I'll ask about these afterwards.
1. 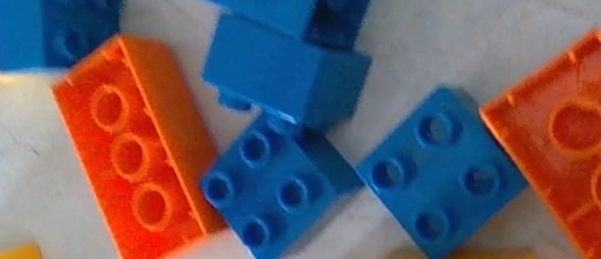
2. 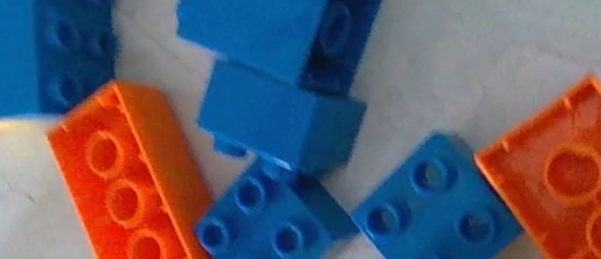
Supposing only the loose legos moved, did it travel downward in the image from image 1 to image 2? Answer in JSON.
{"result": "yes"}
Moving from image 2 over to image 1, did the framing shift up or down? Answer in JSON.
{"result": "down"}
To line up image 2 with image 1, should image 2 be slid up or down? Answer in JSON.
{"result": "up"}
